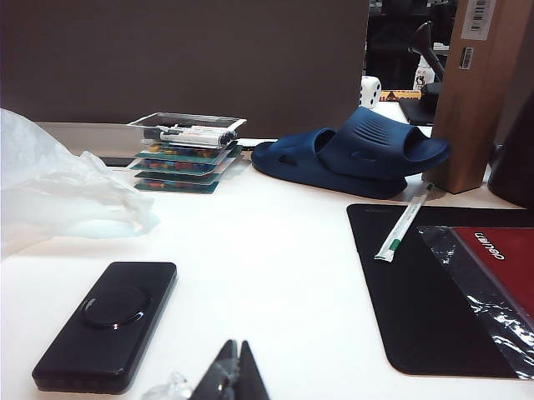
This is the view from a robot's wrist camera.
**Left/right offset of the red packet @ (496, 267) with respect to the end effector (cm)?**
right 24.2

**How far forward, along the gripper's axis, is the red packet @ (496, 267) from the tips of the jaws (cm)?**
24.9

**From the tips of the fingers, how far is it to the power bank @ (108, 322) (cm)?**
25.4

